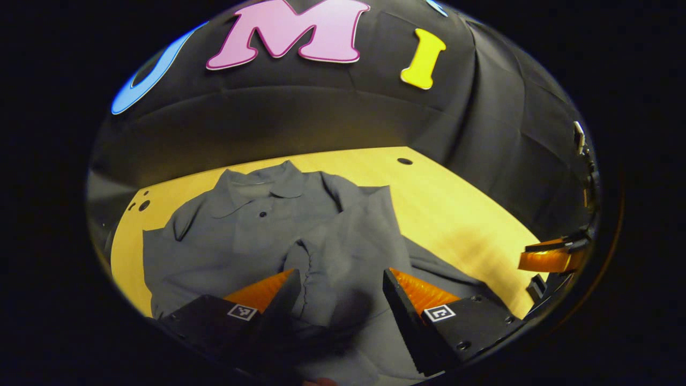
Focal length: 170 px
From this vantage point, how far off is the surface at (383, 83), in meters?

Looks like 0.375 m.

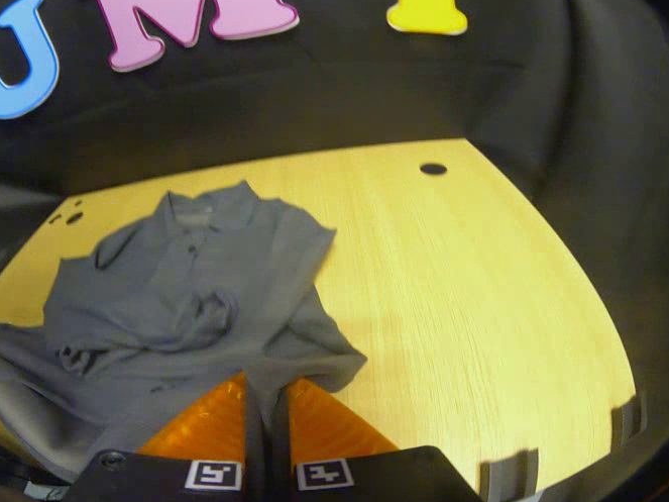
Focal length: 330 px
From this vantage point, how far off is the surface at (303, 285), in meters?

Looks like 0.361 m.

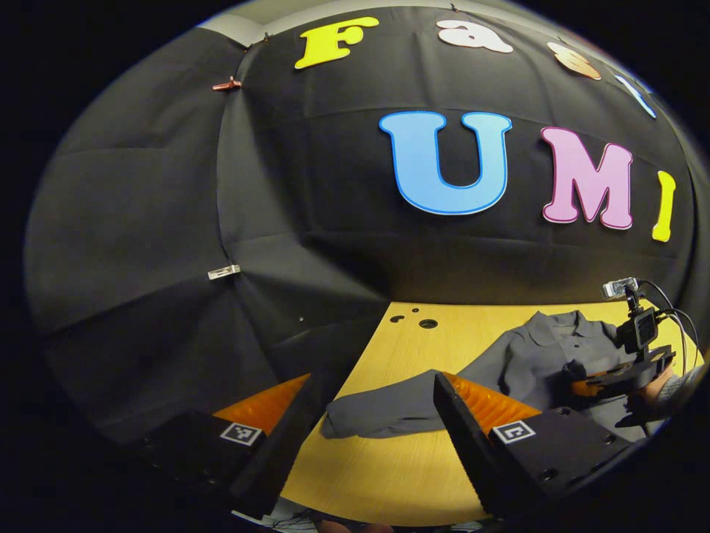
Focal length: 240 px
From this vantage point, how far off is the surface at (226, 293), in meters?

Looks like 0.608 m.

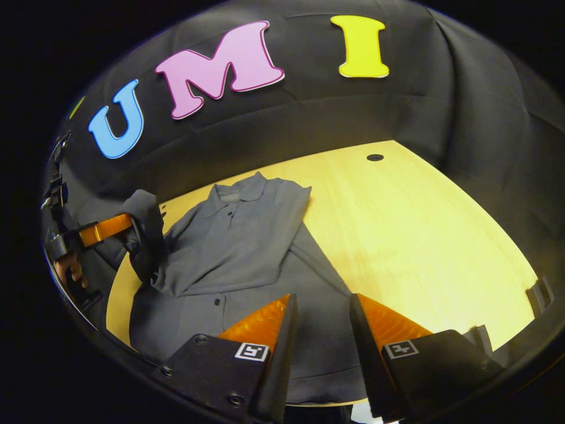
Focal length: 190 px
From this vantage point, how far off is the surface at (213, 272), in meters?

Looks like 0.326 m.

